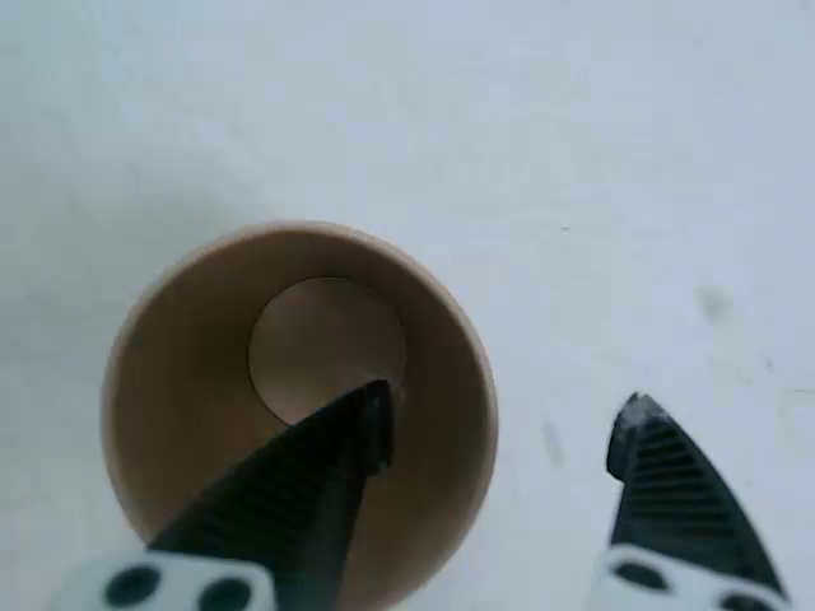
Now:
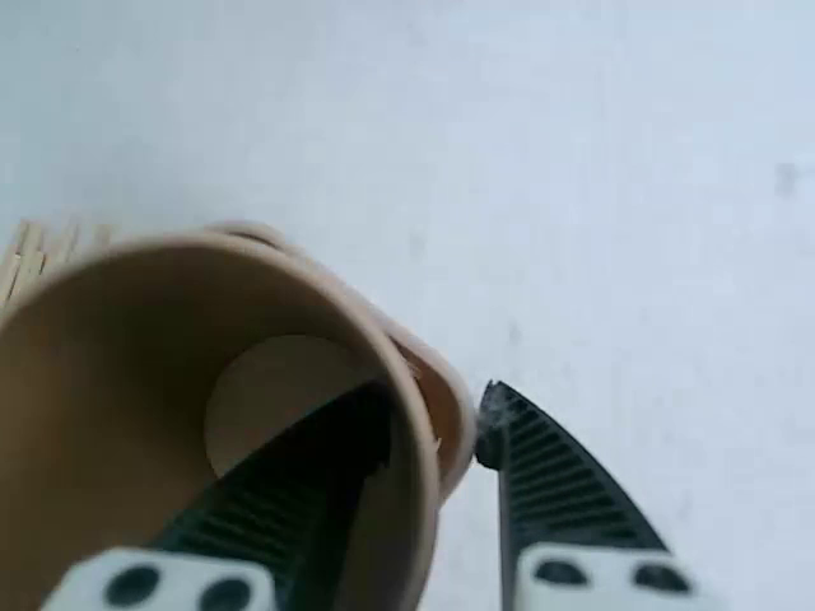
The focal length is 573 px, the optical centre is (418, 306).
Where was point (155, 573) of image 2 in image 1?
on the gripper
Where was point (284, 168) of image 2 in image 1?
out of view
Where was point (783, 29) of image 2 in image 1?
out of view
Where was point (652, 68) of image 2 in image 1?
out of view
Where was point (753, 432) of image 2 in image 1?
[382, 198]
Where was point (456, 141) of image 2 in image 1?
out of view
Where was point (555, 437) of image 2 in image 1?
on the gripper
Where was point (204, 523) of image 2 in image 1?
on the gripper
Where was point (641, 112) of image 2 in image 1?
out of view
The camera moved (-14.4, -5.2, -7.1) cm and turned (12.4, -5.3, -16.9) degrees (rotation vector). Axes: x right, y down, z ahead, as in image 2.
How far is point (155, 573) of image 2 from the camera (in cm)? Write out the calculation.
Same point in image 1: it moves with the camera, so can't triangulate
Depth ≈ 7.5 cm
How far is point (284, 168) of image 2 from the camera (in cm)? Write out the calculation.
Same point in image 1: out of view, so can't triangulate
Depth ≈ 28.6 cm
